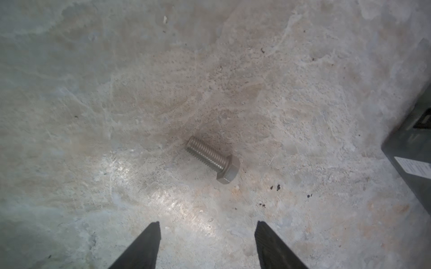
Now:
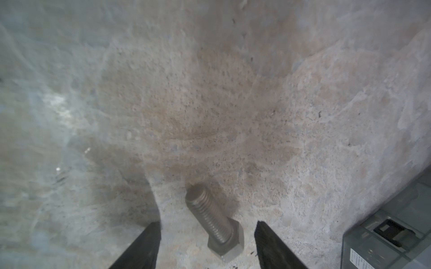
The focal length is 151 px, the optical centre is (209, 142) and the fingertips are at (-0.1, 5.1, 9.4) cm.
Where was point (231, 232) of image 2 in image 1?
[226, 161]
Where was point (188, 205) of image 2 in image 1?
[188, 152]
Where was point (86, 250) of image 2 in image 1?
[142, 203]
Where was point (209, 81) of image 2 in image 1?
[166, 71]
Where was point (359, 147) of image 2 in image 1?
[329, 56]
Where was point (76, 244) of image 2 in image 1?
[135, 199]
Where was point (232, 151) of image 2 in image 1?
[204, 107]
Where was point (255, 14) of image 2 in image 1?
[174, 20]
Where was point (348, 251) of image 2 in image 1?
[396, 163]
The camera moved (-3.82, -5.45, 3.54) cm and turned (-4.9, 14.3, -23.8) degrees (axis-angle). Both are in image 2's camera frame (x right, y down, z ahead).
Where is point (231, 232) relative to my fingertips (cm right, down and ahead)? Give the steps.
Same point in image 1: (226, 161)
Lens distortion: small
Corrected for the turn = (226, 161) rotated by (4.9, -14.3, 23.8) degrees = (183, 146)
Disparity in y = 146 - 232 = -86 px
Pixels from centre = 146 - 142 = 4 px
Depth = (focal length * move down - pixels from centre * move ahead) / disparity = (151 * (-5.45) - 4 * 3.54) / (-86) = (-822.95 - 14.16) / (-86) = -837.11 / (-86) = 9.7 cm
Right of the camera ~ 1.4 cm
Down from the camera ~ 5.4 cm
From the fingertips = (right, down, depth) - fingertips = (1.4, 5.4, 9.7) - (-0.1, 5.1, 9.4) = (1.5, 0.3, 0.3) cm
Between the fingers? yes
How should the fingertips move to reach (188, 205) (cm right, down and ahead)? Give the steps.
Same point in image 1: (188, 152)
Lens distortion: small
Corrected for the turn = (188, 152) rotated by (4.9, -14.3, 23.8) degrees = (149, 122)
Disparity in y = 122 - 205 = -83 px
Pixels from centre = 122 - 142 = -20 px
Depth = (focal length * move down - pixels from centre * move ahead) / disparity = (151 * (-5.45) - (-20) * 3.54) / (-83) = (-822.95 - (-70.8)) / (-83) = -752.15 / (-83) = 9.1 cm
Right of the camera ~ -1.2 cm
Down from the camera ~ 3.5 cm
From the fingertips = (right, down, depth) - fingertips = (-1.2, 3.5, 9.1) - (-0.1, 5.1, 9.4) = (-1.1, -1.6, -0.3) cm
Between the fingers? maybe
